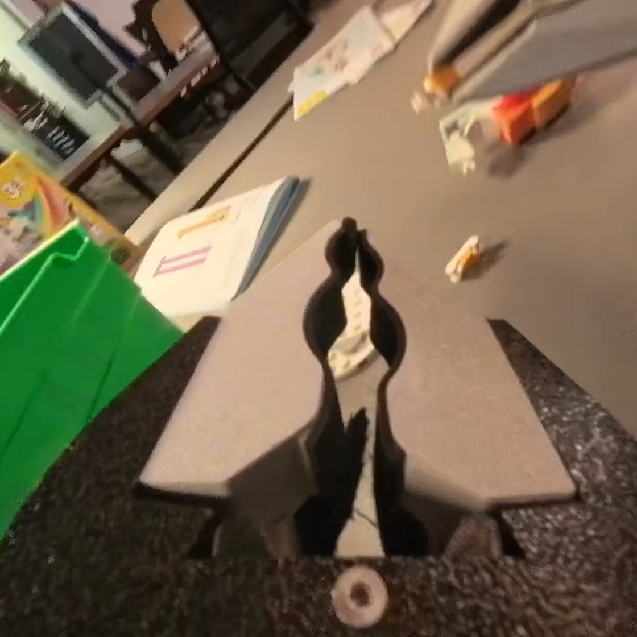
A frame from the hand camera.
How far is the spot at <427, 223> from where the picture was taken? About 23.9 cm.
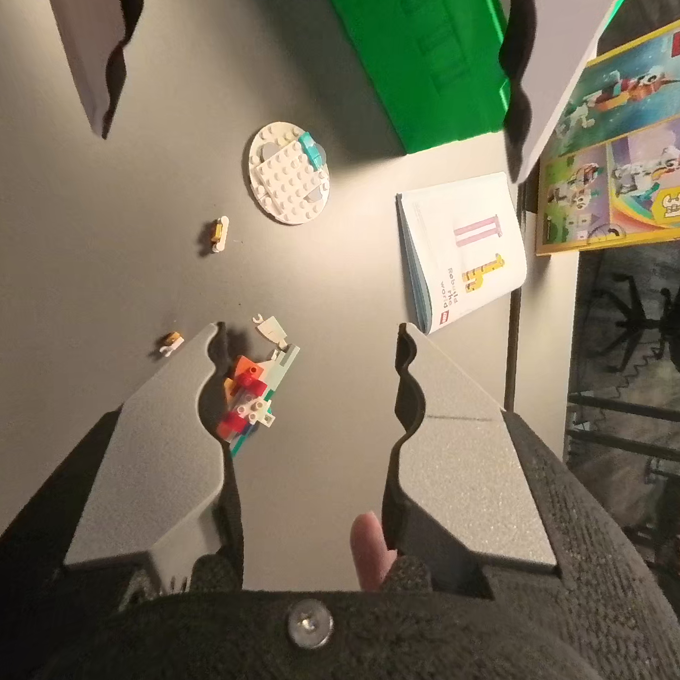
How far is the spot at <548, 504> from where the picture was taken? About 7.1 cm.
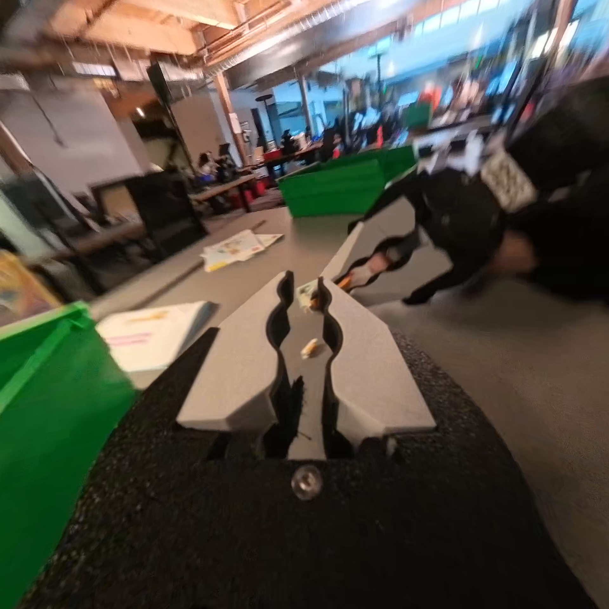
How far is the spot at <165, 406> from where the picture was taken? About 6.8 cm.
